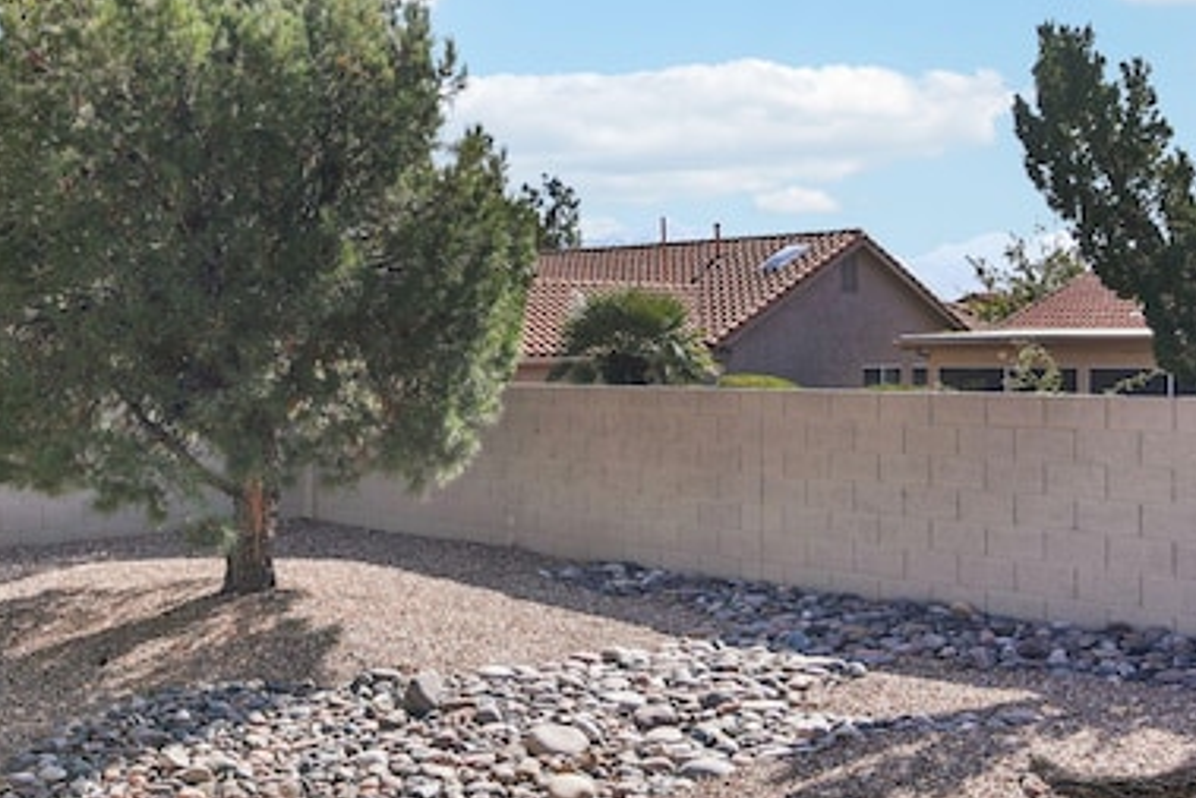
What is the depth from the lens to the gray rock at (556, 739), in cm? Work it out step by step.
Opposite edges: (523, 741), (591, 741)
Real size across the view ≈ 29.2 cm
Apparent size = 591 - 523 = 68 px
Focal length ≈ 1670 px
Distance = focal length · real size / apparent size = 1670 · 29.2 / 68 = 717.1 cm
